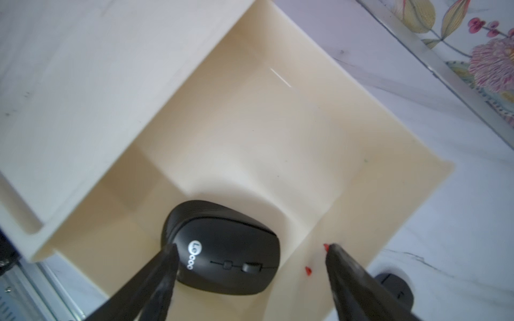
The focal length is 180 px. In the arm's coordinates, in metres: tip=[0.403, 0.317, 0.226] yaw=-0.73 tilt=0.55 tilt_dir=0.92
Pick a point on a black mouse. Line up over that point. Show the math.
Black mouse: at (229, 248)
Going straight down, the gripper lands at: (255, 224)
Offset right in the picture ≈ -0.020 m
Offset up in the picture ≈ -0.015 m
Picture right, in the arm's axes = (cos(yaw), sin(yaw)) = (cos(-0.73), sin(-0.73)) = (0.745, -0.667)
Picture up, in the arm's axes = (-sin(yaw), cos(yaw)) = (0.667, 0.745)
Move = offset right × picture right + offset up × picture up = -0.020 × (0.745, -0.667) + (-0.015) × (0.667, 0.745) = (-0.025, 0.002) m
Goal = tip + move = (0.403, 0.317) + (-0.025, 0.002) = (0.378, 0.319) m
Distance to move = √((-0.025)² + 0.002²) = 0.025 m
Lined up before moving (within 0.02 m)? 0.025 ≥ 0.02, so no
